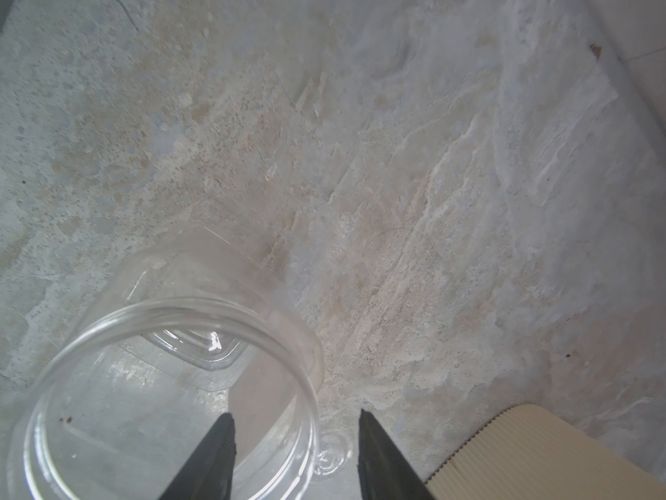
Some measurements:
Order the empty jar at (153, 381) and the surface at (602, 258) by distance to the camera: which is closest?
The empty jar at (153, 381).
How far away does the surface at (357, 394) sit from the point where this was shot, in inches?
9.0 inches.
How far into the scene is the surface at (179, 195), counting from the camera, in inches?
6.0 inches.
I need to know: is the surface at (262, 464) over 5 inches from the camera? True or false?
True.
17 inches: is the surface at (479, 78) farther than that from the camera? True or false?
False.
